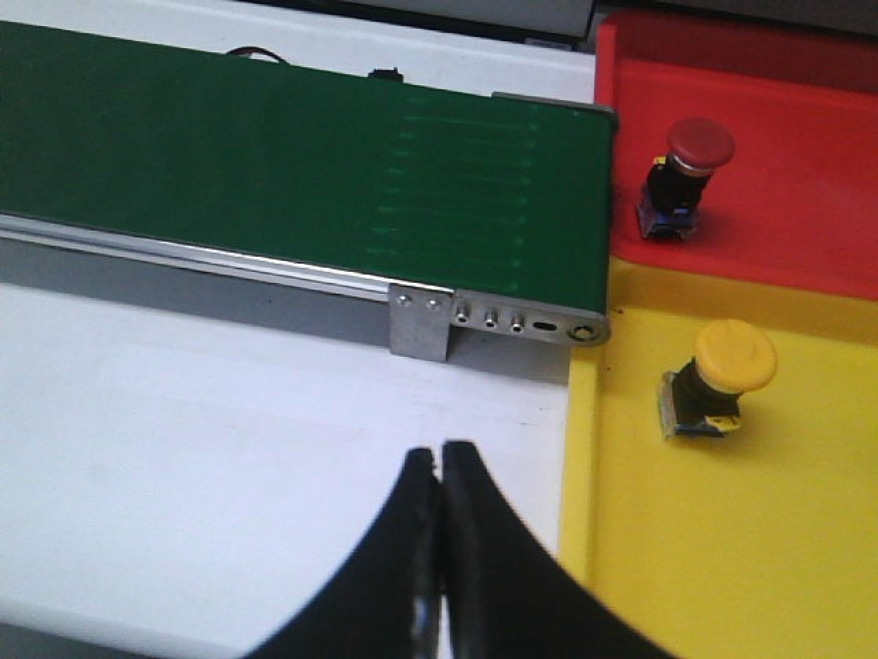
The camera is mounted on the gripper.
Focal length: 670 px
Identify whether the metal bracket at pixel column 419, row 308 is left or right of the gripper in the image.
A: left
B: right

A: left

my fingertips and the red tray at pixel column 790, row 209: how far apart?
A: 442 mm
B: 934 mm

A: 442 mm

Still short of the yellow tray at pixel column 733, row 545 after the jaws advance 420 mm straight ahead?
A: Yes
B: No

B: No

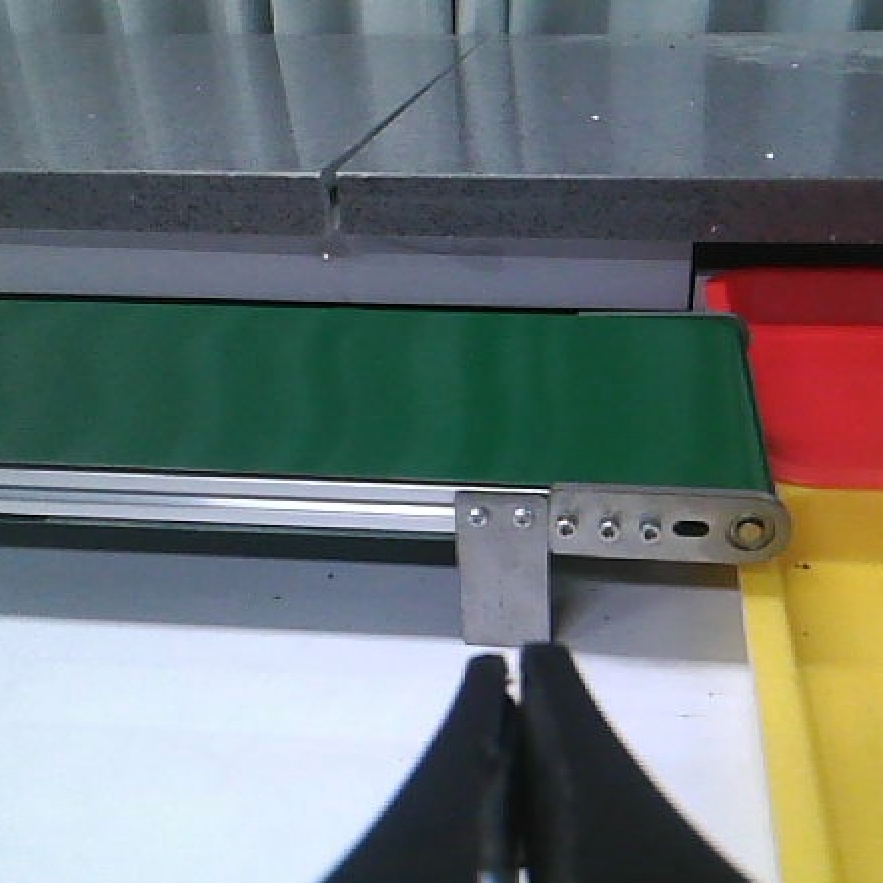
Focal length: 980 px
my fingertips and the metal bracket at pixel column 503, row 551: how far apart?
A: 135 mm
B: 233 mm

B: 233 mm

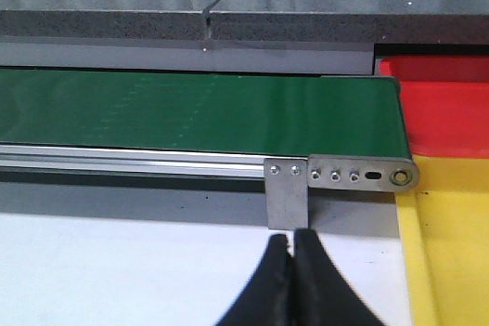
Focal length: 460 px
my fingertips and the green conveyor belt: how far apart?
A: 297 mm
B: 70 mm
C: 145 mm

A: 297 mm

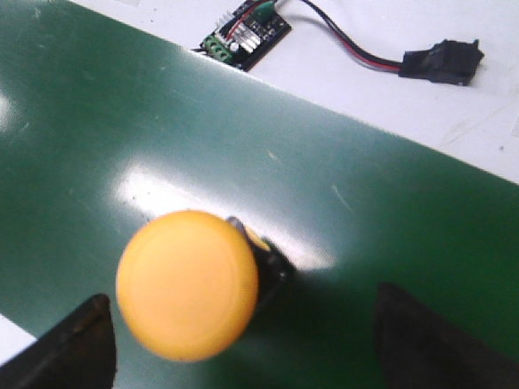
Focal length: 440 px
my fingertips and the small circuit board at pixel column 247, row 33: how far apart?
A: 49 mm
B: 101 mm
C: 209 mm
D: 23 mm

C: 209 mm

